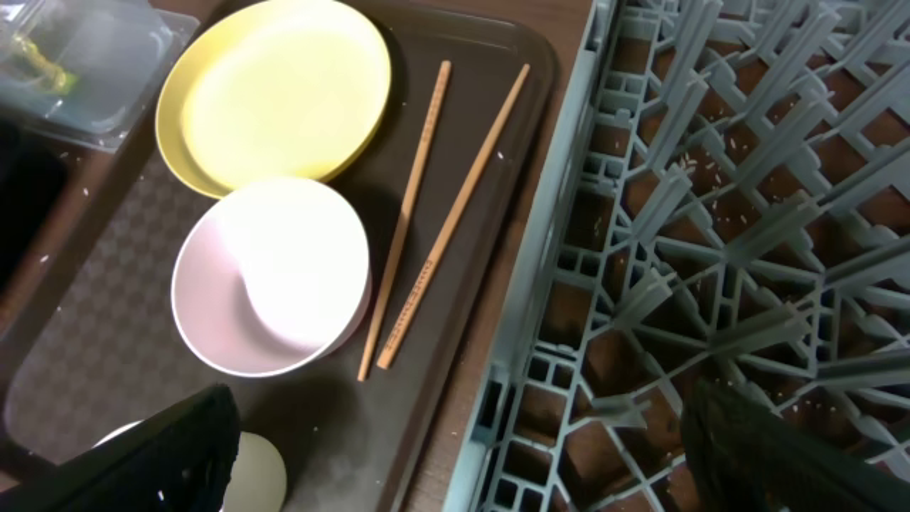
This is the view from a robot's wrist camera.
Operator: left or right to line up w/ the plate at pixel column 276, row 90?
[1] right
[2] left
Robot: 2
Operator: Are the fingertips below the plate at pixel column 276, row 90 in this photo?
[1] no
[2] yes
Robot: 2
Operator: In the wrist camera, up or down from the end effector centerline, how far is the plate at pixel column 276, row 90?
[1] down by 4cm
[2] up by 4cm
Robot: 2
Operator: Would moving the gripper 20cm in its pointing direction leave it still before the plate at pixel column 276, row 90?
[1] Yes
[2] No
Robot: 1
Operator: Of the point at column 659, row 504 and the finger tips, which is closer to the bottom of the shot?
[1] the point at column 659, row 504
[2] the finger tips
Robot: 1
